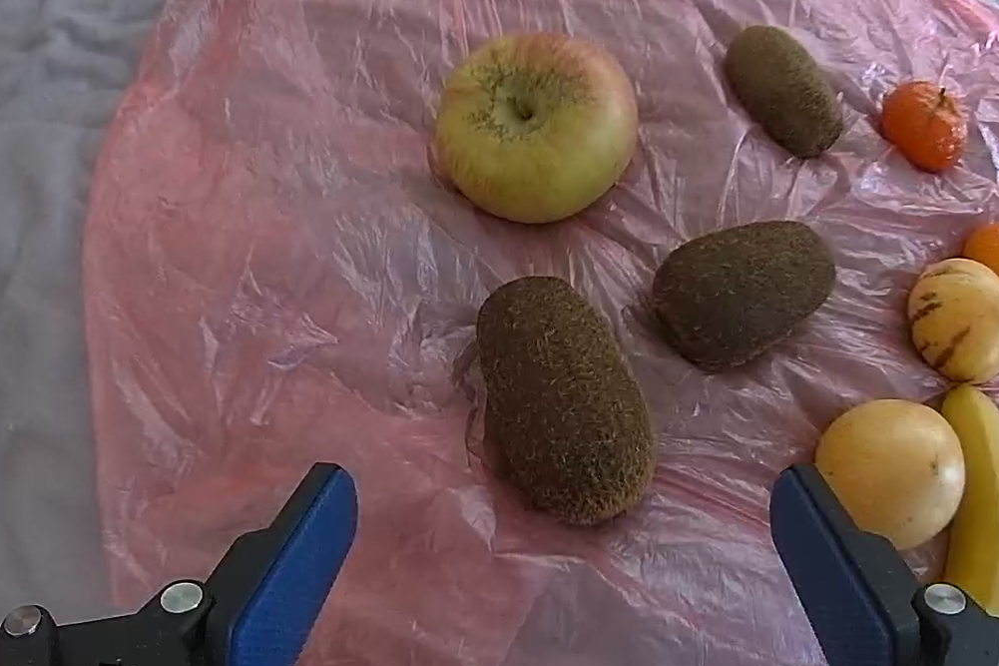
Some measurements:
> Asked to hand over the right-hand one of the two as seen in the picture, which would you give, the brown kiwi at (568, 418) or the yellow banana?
The yellow banana
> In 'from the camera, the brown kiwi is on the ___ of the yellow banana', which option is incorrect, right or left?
Right
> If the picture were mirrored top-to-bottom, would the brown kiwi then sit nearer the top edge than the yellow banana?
No
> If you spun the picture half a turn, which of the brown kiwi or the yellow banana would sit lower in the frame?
The brown kiwi
